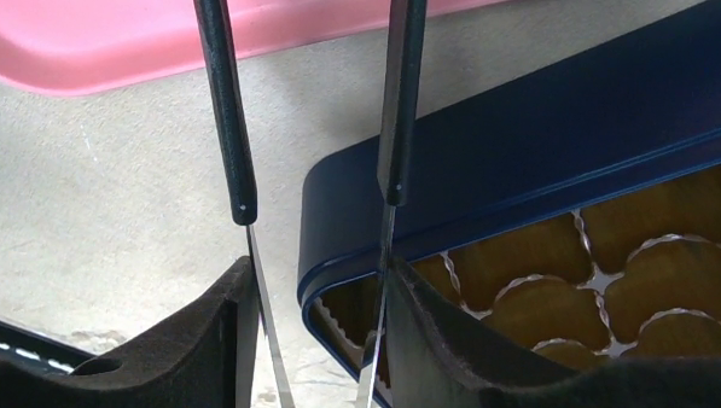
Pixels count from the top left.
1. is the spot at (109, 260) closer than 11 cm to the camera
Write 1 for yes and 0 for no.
0
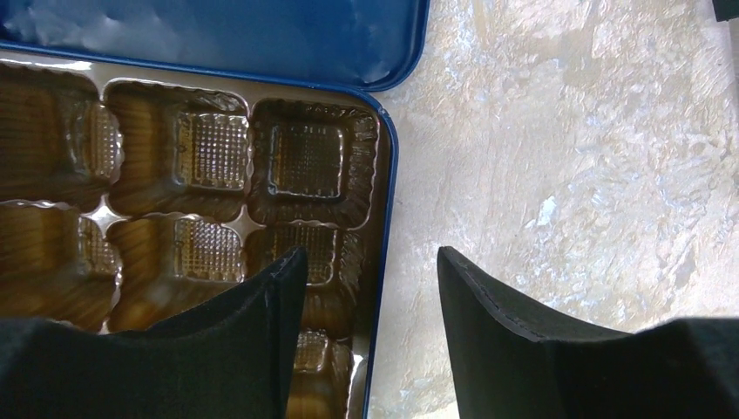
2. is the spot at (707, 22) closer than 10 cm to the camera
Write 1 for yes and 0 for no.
0
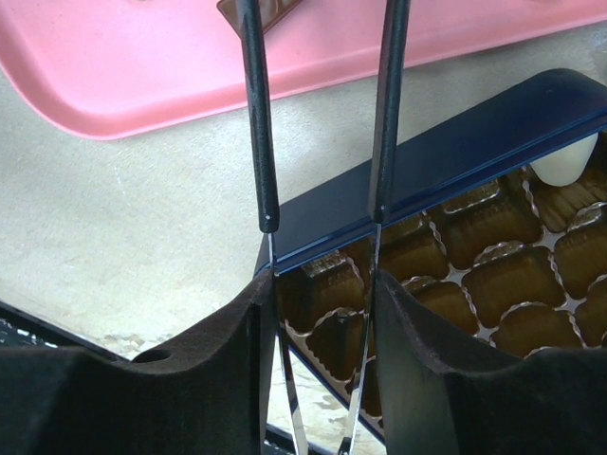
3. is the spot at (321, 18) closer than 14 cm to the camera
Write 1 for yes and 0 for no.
0
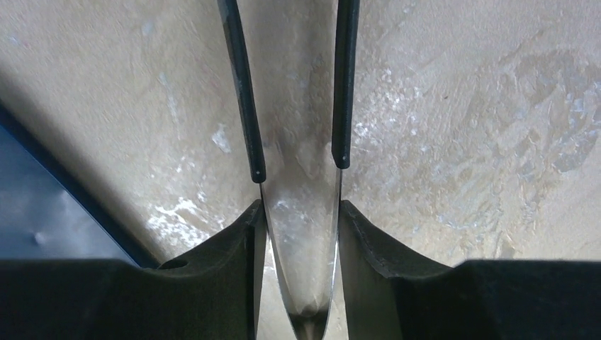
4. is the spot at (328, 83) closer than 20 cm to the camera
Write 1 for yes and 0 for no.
1
